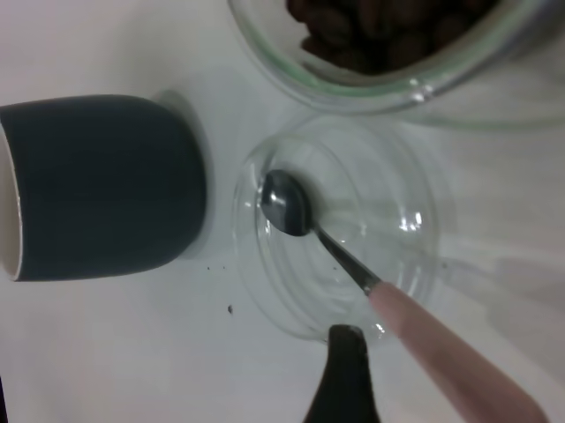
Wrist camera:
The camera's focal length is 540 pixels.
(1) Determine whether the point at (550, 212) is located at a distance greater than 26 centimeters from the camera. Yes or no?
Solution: No.
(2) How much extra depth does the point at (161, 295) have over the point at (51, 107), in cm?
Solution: 9.2 centimeters.
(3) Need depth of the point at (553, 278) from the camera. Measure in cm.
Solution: 14.5 centimeters.
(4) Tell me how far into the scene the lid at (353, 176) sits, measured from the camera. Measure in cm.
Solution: 19.6 centimeters.
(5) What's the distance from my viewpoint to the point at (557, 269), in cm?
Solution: 14.4 centimeters.
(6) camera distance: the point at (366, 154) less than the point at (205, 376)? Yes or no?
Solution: Yes.
